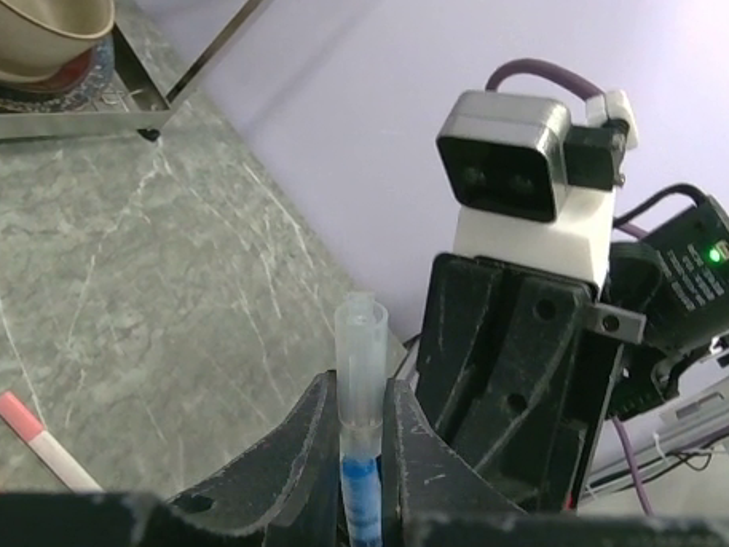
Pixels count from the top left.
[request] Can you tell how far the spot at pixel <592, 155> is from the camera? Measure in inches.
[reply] 8.1 in from the camera.
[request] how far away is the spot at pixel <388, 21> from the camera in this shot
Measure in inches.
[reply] I'd estimate 29.8 in.
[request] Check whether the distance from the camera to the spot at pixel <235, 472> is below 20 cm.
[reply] yes
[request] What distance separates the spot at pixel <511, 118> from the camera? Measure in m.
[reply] About 0.208 m from the camera.
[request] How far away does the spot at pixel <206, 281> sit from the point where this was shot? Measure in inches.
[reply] About 22.6 in.
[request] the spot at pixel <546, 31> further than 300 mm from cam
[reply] yes
